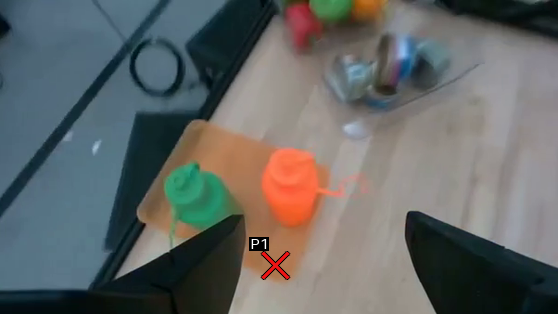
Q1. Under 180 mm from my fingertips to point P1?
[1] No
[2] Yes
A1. 1

